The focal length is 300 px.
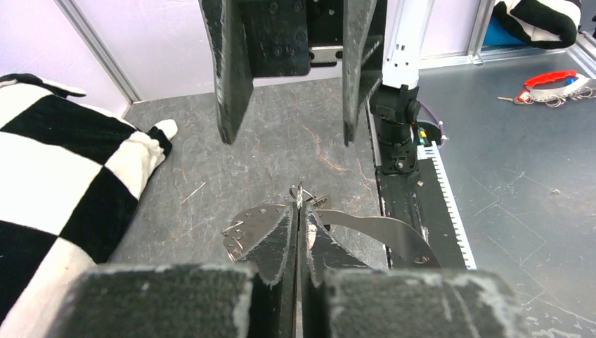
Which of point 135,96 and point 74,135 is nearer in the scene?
point 74,135

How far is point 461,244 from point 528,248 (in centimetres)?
9.5

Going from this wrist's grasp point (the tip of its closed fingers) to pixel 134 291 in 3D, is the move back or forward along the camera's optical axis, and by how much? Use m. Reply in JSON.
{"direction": "back", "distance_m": 0.117}

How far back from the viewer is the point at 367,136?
0.685 meters

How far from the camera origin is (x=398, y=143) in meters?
0.623

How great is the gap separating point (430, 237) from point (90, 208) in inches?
23.03

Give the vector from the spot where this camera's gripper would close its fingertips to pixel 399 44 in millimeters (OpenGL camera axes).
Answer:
(162, 227, -351)

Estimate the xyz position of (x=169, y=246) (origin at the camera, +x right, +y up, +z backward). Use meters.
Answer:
(-0.258, -0.146, -0.582)

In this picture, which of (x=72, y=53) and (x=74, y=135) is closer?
(x=74, y=135)

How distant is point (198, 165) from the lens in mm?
715

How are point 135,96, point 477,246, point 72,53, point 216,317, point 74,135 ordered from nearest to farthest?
point 216,317 < point 477,246 < point 74,135 < point 72,53 < point 135,96

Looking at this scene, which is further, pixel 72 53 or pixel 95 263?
pixel 72 53

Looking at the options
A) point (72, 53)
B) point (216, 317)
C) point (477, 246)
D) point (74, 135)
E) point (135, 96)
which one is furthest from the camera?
point (135, 96)

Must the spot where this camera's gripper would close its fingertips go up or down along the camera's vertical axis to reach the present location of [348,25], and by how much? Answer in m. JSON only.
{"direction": "up", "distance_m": 0.087}

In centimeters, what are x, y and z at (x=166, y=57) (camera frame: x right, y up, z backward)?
(-39.7, 32.7, -87.8)

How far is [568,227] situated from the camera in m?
0.479

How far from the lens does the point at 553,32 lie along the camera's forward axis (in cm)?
70.1

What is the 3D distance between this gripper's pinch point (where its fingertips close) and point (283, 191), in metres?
0.476

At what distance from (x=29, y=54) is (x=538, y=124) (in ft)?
3.654

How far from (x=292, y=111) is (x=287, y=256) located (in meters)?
0.725

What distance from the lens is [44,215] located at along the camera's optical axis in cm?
45.9

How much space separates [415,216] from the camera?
53.8 centimetres

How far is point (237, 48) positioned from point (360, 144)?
534 mm

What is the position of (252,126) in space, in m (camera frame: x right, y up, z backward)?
(-0.127, 0.111, -0.773)

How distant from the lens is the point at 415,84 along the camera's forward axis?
20.76 inches

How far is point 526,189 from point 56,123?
0.852 metres

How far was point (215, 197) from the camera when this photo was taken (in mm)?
642
